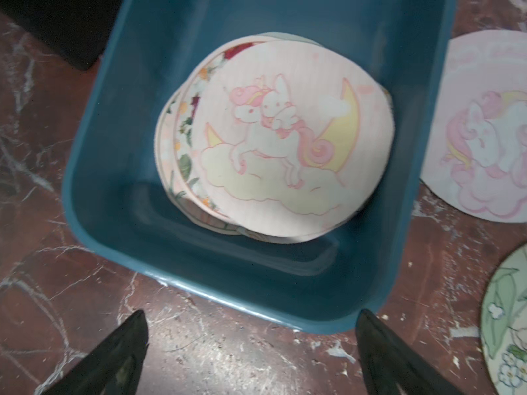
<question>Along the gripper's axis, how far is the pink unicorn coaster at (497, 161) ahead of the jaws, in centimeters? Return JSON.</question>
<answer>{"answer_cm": 14.0}</answer>
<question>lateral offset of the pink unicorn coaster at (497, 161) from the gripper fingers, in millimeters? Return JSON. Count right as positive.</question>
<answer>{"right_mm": 234}</answer>
